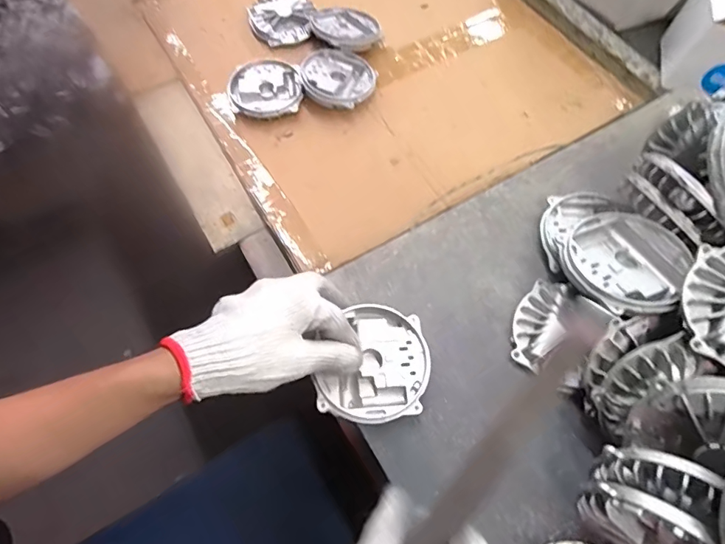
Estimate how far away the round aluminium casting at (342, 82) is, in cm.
69.6
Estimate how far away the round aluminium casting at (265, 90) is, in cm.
69.4
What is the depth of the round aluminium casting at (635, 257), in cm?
42.4
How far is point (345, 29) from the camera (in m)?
0.723
